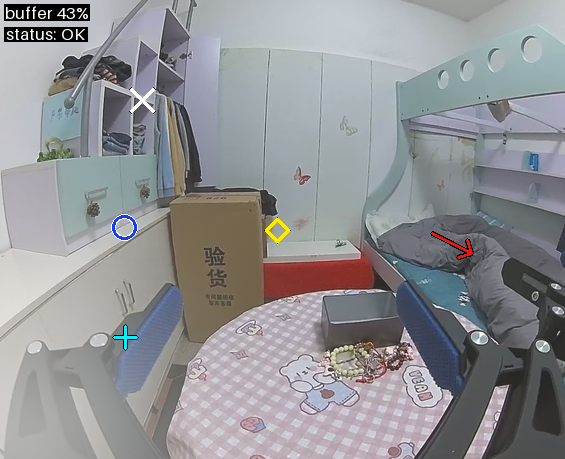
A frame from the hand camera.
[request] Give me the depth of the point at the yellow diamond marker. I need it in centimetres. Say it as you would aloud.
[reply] Two hundred centimetres.
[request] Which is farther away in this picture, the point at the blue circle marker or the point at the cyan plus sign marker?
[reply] The point at the blue circle marker.
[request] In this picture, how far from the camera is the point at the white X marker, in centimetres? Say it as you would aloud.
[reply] One hundred five centimetres.
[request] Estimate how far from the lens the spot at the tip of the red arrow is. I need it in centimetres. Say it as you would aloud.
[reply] One hundred fourteen centimetres.
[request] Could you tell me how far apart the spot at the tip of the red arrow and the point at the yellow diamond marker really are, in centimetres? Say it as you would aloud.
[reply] One hundred thirty-five centimetres.
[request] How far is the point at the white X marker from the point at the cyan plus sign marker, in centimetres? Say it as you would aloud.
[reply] One hundred thirty-three centimetres.
